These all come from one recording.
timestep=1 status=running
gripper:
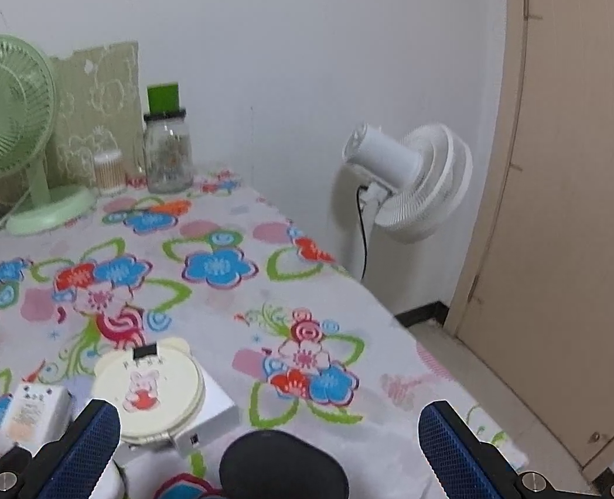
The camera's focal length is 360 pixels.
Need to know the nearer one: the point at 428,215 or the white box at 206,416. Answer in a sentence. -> The white box at 206,416 is nearer.
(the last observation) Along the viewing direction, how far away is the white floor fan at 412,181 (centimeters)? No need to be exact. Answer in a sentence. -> It's 74 cm away.
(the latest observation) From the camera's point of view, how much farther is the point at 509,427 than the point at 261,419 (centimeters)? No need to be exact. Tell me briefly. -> Approximately 79 cm.
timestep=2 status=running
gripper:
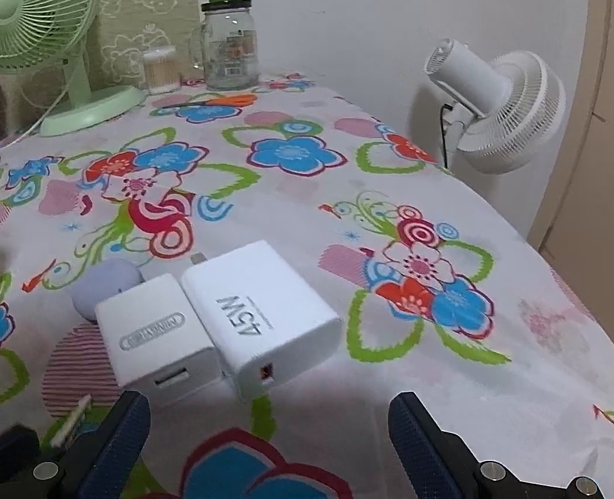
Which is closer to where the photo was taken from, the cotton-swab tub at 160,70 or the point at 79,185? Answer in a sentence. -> Pretty sure it's the point at 79,185.
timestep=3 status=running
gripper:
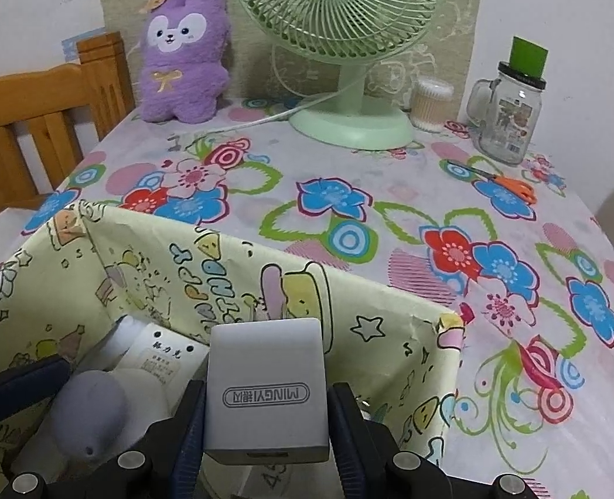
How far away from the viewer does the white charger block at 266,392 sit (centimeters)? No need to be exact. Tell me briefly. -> Close to 10 cm.
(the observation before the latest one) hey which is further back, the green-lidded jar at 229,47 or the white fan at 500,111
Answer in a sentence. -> My answer is the white fan.
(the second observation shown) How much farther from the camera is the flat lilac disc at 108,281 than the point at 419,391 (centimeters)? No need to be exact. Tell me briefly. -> Roughly 4 cm farther from the camera.
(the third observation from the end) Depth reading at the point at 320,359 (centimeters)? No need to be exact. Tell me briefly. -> Roughly 27 cm from the viewpoint.
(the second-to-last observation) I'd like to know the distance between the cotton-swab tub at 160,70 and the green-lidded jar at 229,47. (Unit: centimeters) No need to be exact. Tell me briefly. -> ~13 cm
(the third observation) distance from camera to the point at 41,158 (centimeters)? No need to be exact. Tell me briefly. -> About 57 cm from the camera.
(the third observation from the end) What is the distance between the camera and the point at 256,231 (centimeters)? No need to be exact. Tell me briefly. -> Roughly 46 cm.
